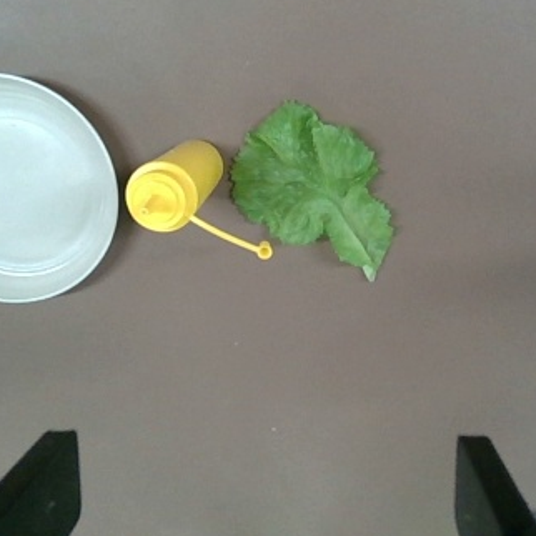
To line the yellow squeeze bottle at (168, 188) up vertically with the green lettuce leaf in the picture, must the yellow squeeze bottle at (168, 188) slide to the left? No
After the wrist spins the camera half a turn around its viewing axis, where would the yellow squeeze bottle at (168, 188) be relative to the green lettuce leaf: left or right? Right
